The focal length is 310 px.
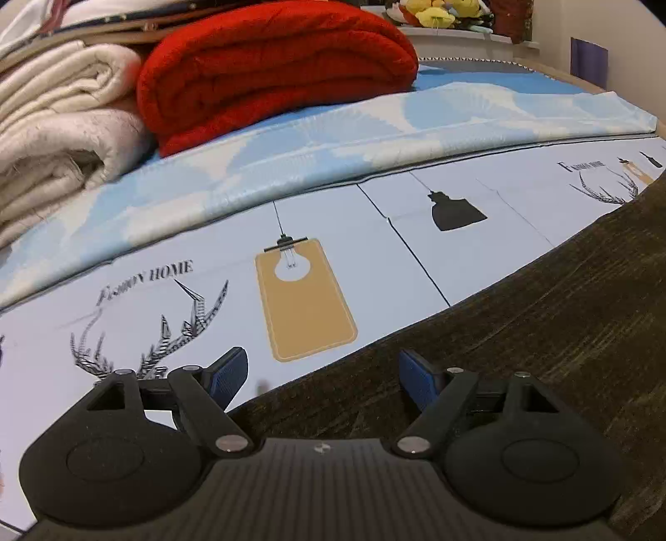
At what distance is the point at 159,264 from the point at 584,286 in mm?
410

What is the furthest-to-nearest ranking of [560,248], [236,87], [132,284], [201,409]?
[236,87]
[132,284]
[560,248]
[201,409]

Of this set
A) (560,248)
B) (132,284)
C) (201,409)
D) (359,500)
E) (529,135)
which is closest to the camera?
(359,500)

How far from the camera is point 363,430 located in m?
0.150

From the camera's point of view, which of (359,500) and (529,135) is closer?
(359,500)

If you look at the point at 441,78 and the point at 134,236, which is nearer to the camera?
the point at 134,236

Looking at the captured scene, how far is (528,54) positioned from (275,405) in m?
1.672

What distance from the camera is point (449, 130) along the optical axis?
0.419 metres

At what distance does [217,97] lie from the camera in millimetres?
485

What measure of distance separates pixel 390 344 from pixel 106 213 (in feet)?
1.600

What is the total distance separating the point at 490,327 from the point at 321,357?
0.119 m

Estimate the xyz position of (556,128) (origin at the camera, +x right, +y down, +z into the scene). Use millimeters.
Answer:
(444, -288, 418)

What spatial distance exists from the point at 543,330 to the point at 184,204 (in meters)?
0.407

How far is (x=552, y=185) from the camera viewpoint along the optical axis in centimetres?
30.5

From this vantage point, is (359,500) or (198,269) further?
(198,269)

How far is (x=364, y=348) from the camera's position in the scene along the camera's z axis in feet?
0.643

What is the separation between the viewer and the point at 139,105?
1.447 feet

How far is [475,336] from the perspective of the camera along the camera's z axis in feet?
0.627

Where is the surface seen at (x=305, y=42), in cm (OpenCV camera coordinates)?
(-3.5, -42.5, 44.0)

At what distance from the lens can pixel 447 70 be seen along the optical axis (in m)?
0.763

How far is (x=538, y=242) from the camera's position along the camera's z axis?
24.5 cm

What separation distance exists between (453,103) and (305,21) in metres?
0.321

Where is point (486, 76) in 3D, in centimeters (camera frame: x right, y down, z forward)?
(50.2, -62.9, 71.7)
